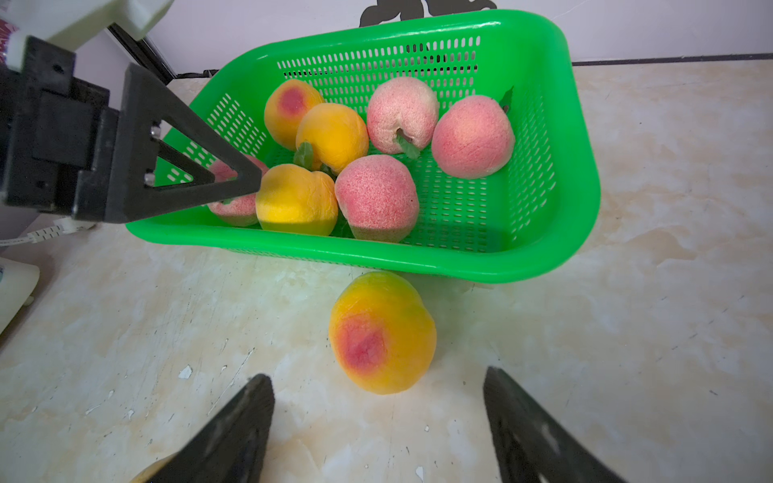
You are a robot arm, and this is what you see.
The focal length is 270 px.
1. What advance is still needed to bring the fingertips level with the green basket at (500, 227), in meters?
0.17 m.
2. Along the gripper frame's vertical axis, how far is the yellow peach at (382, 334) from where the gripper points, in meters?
0.04 m down.
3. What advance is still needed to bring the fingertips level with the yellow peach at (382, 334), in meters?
0.06 m.
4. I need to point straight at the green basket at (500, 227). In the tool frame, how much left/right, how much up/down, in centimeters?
11 cm to the right / 2 cm down.
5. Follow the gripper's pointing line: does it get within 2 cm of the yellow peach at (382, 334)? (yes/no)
No.
